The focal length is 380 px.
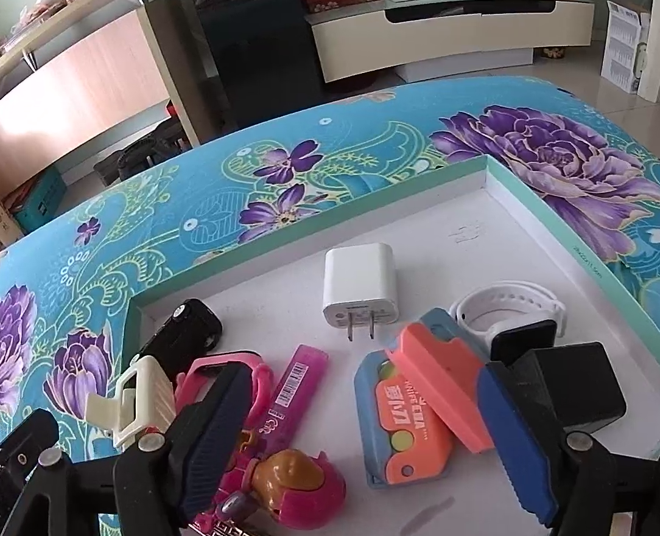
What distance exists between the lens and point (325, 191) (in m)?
0.311

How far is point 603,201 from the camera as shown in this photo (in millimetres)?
231

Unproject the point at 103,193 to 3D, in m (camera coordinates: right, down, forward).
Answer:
(-0.294, -0.096, 0.412)

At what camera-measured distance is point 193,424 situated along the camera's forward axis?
8.0cm

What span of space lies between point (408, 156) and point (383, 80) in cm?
125.9

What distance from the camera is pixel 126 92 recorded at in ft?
3.831

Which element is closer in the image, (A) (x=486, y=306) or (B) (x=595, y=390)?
(B) (x=595, y=390)

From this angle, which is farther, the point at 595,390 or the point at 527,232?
the point at 527,232

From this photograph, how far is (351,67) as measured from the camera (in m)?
1.192

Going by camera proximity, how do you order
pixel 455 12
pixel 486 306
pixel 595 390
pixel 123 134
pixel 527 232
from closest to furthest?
1. pixel 595 390
2. pixel 486 306
3. pixel 527 232
4. pixel 455 12
5. pixel 123 134

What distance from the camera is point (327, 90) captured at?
1.295 meters

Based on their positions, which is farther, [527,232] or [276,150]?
[276,150]

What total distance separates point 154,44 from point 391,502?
3.303ft

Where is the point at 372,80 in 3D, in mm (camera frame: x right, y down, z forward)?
(161, -761, 1367)

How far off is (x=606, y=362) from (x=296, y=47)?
124.7cm

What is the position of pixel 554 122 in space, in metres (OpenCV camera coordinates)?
(0.224, -0.149, 0.306)

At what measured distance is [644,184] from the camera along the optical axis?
0.753 ft

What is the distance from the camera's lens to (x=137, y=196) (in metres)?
0.378

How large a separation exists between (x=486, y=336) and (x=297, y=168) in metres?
0.238

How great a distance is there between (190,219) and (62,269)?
0.579ft

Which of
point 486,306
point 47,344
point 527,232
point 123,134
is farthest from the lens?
point 123,134

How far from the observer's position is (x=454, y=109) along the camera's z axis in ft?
1.133

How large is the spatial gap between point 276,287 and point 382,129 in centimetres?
19.6
